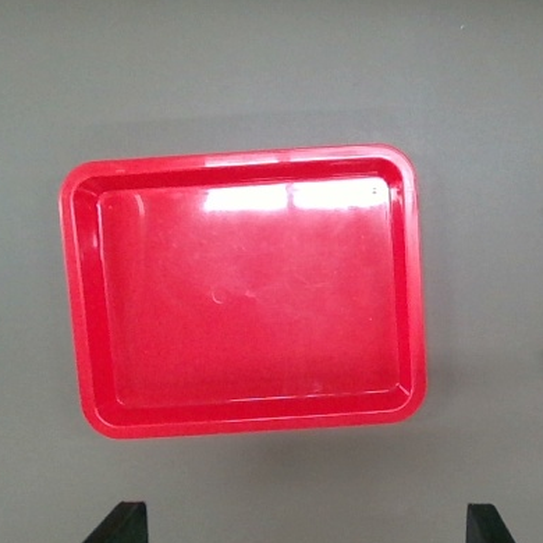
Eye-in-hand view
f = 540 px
### Wider than 70 cm? I mean the red tray located at (247,284). Return a boolean.
false

### Estimate depth: the red tray located at (247,284). (Unit: centimeters) Leave out the unit.
54

